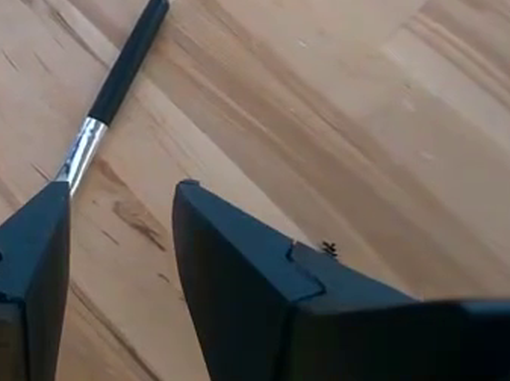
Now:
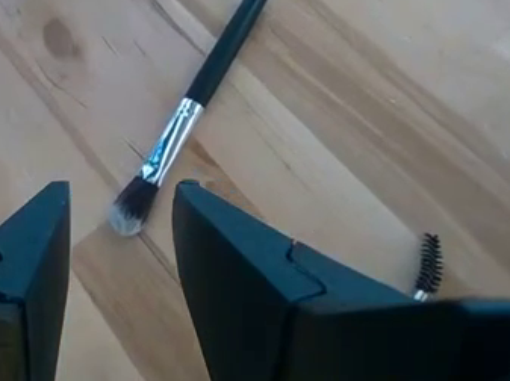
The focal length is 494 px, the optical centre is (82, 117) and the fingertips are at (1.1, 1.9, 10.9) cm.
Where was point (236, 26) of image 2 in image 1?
[138, 38]
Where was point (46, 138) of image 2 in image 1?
out of view
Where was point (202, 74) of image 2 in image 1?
[105, 91]
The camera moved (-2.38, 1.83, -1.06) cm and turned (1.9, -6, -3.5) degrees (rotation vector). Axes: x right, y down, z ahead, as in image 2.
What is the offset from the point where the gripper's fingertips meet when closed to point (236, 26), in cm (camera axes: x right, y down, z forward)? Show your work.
In image 1: (138, 38)
Lens distortion: small
Corrected for the turn = (138, 38) rotated by (-1.9, 6, 3.5) degrees = (195, 59)
Parallax in x = 195 − 236 = -41 px
Pixels from centre = 195 − 82 = 113 px
Depth = (focal length × move right − pixels from centre × move ahead) ÷ parallax = (494 × (-2.38) − 113 × (-1.06)) ÷ (-41) = (-1175.72 − (-119.78)) ÷ (-41) = -1055.94 ÷ (-41) = 25.8 cm
Right of the camera = (x − centre x) × depth ÷ focal length = (236 − 82) × 25.8 ÷ 494 = 8.0 cm
Down from the camera = (y − centre y) × depth ÷ focal length = (26 − 117) × 25.8 ÷ 494 = -4.8 cm
From the fingertips = (right, down, depth) − fingertips = (8.0, -4.8, 25.8) − (1.1, 1.9, 10.9) = (6.9, -6.7, 14.9) cm
Between the fingers? no
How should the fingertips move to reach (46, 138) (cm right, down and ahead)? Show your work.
In image 1: out of view, so can't triangulate
Depth ≈ 26.8 cm
Right of the camera = (x − centre x) × depth ÷ focal length = (46 − 82) × 26.8 ÷ 494 = -2.0 cm
Down from the camera = (y − centre y) × depth ÷ focal length = (138 − 117) × 26.8 ÷ 494 = 1.1 cm
From the fingertips = (right, down, depth) − fingertips = (-2.0, 1.1, 26.8) − (1.1, 1.9, 10.9) = (-3.1, -0.8, 15.9) cm
Between the fingers? no
